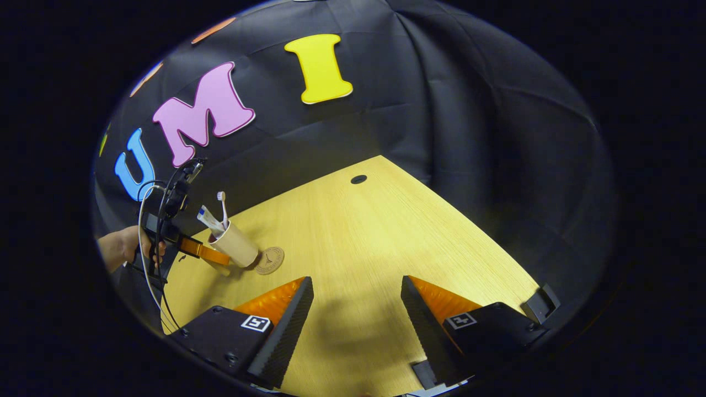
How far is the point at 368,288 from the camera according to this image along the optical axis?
0.824ft

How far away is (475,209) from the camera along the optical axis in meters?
0.559

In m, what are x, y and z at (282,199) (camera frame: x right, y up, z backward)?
(-0.267, 0.017, -0.625)

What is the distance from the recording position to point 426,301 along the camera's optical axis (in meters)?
0.096

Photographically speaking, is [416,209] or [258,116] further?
[258,116]

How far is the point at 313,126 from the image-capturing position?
0.525 m

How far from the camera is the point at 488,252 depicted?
0.219m

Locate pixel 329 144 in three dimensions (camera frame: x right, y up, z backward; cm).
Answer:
(-8.4, 23.5, -58.7)

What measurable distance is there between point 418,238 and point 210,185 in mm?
709

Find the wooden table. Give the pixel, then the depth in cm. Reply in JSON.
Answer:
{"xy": [374, 237], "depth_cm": 34.2}

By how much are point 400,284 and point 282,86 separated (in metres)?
0.635

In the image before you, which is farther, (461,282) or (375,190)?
(375,190)

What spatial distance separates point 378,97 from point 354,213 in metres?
0.457

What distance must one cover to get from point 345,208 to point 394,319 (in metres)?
0.323

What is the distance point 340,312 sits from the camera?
224mm

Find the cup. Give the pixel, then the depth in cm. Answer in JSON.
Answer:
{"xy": [235, 250], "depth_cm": 30.9}

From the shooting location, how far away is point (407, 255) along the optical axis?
0.924 ft

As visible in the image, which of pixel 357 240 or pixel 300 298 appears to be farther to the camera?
pixel 357 240

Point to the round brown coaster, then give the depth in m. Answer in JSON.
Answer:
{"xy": [269, 260], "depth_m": 0.369}

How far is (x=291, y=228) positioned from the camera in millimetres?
456
